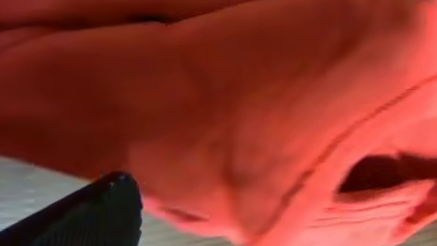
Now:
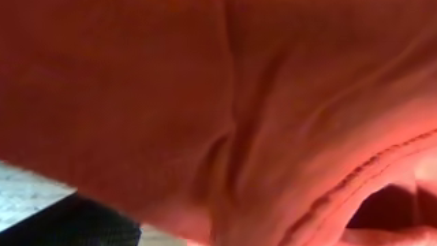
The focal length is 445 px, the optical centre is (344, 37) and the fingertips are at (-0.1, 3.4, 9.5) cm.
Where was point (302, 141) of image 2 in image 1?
[275, 132]
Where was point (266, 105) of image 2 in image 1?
[237, 113]
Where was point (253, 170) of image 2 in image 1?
[243, 159]
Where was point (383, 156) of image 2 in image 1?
[349, 132]
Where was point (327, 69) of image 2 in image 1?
[272, 79]
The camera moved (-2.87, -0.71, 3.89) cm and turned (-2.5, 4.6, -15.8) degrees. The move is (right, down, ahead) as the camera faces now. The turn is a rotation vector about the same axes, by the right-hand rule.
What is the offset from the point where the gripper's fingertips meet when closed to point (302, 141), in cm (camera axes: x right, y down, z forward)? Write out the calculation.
Same point in image 1: (275, 132)
Lens distortion: small
With the camera's turn undone = (275, 132) rotated by (2.5, -4.6, 15.8) degrees = (218, 86)
Shift in x = 218 - 302 = -84 px
Pixels from centre = 218 - 344 = -126 px
Depth = (focal length * move right - pixels from centre * move ahead) / shift = (445 * (-2.87) - (-126) * 3.89) / (-84) = (-1277.15 - (-490.14)) / (-84) = -787.01 / (-84) = 9.4 cm
Right of the camera = (x - centre x) * depth / focal length = (302 - 344) * 9.4 / 445 = -0.9 cm
Down from the camera = (y - centre y) * depth / focal length = (141 - 37) * 9.4 / 445 = 2.2 cm
From the fingertips = (right, down, depth) - fingertips = (-0.9, 2.2, 9.4) - (-0.1, 3.4, 9.5) = (-0.8, -1.2, -0.1) cm
Would the fingertips close on that exact spot? maybe
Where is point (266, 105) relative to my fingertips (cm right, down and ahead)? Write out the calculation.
Same point in image 1: (237, 113)
Lens distortion: small
With the camera's turn undone = (237, 113) rotated by (2.5, -4.6, 15.8) degrees = (185, 58)
Shift in x = 185 - 266 = -81 px
Pixels from centre = 185 - 344 = -159 px
Depth = (focal length * move right - pixels from centre * move ahead) / shift = (445 * (-2.87) - (-159) * 3.89) / (-81) = (-1277.15 - (-618.51)) / (-81) = -658.64 / (-81) = 8.1 cm
Right of the camera = (x - centre x) * depth / focal length = (266 - 344) * 8.1 / 445 = -1.4 cm
Down from the camera = (y - centre y) * depth / focal length = (105 - 37) * 8.1 / 445 = 1.2 cm
From the fingertips = (right, down, depth) - fingertips = (-1.4, 1.2, 8.1) - (-0.1, 3.4, 9.5) = (-1.3, -2.2, -1.4) cm
Would the fingertips close on that exact spot? no
